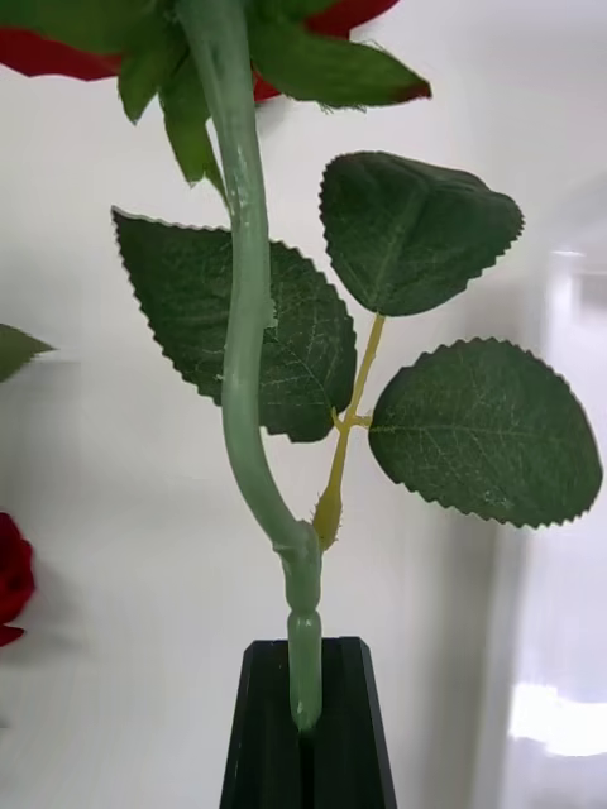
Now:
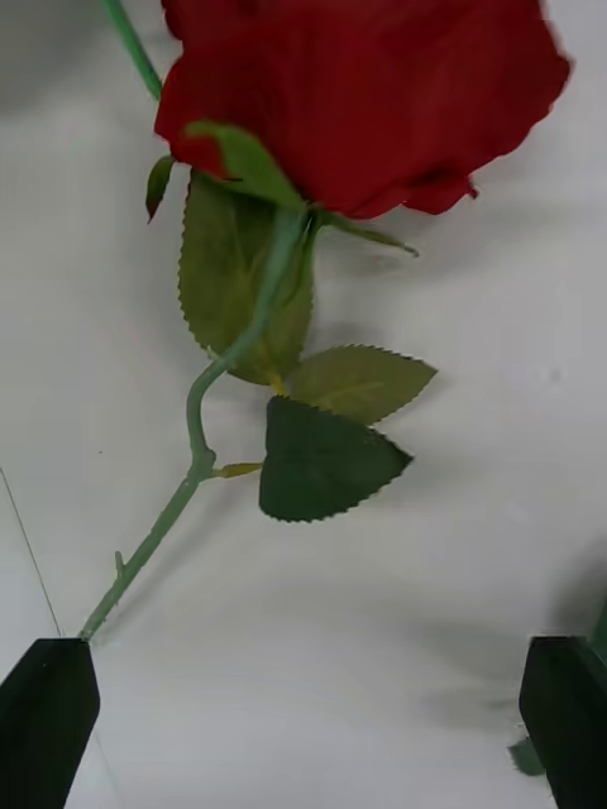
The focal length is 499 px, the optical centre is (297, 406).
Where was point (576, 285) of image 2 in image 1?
[93, 688]
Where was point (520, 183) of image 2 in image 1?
[68, 626]
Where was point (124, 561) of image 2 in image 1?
out of view
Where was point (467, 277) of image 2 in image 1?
[33, 667]
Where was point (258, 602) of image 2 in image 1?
out of view
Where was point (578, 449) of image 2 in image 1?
[86, 790]
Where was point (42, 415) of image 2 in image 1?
out of view
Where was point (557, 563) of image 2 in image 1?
out of view
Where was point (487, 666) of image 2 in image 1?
out of view
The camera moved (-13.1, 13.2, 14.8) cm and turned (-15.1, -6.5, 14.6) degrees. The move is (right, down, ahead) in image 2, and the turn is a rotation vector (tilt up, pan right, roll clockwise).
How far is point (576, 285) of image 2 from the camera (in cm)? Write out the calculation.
In image 1: (93, 688)
Lens distortion: small
Corrected for the turn = (93, 688) rotated by (15.1, 6.5, -14.6) degrees = (225, 558)
Parallax in x = 225 - 576 = -351 px
Pixels from centre = 225 - 297 = -72 px
Depth = (focal length * move right - pixels from centre * move ahead) / parallax = (499 * (-13.1) - (-72) * 14.8) / (-351) = (-6536.9 - (-1065.6)) / (-351) = -5471.3 / (-351) = 15.6 cm
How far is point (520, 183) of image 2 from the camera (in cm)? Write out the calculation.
In image 1: (68, 626)
Lens distortion: small
Corrected for the turn = (68, 626) rotated by (15.1, 6.5, -14.6) degrees = (188, 515)
Parallax in x = 188 - 520 = -332 px
Pixels from centre = 188 - 297 = -109 px
Depth = (focal length * move right - pixels from centre * move ahead) / parallax = (499 * (-13.1) - (-109) * 14.8) / (-332) = (-6536.9 - (-1613.2)) / (-332) = -4923.7 / (-332) = 14.8 cm
